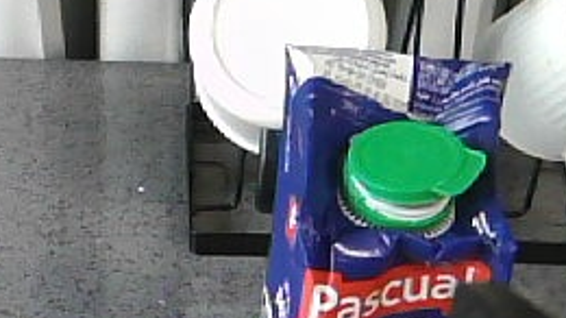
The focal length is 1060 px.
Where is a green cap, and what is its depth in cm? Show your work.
Location: (408, 168)
Edge pixels: (347, 162), (467, 186)
Apparent span = √((467 - 347)² + (186 - 162)²) = 122 px
Actual span ≈ 3.0 cm
Distance = focal length × actual span / apparent span = 1060 × 3.0 / 122 = 26.1 cm
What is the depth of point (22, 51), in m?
0.717
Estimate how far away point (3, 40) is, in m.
0.715
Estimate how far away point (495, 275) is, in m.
0.270
